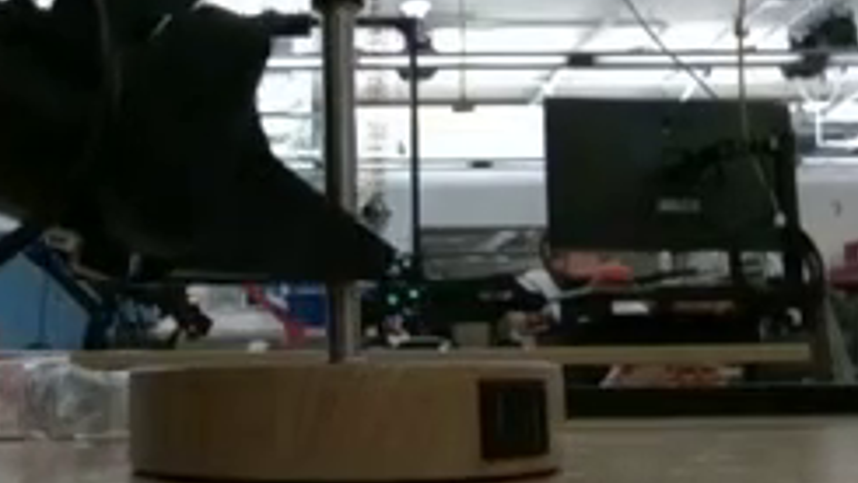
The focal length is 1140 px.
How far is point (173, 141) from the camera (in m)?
0.277
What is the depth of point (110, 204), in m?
0.282
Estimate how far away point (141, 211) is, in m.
0.275
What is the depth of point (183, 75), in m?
0.279
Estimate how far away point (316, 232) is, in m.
0.357
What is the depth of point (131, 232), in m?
0.284
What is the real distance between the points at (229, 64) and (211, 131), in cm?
1.7
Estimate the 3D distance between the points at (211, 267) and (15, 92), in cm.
7.6
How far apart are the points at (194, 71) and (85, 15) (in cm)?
7.8
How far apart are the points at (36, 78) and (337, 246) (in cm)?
10.6
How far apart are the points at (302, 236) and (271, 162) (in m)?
0.026
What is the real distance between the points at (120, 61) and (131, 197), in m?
0.079
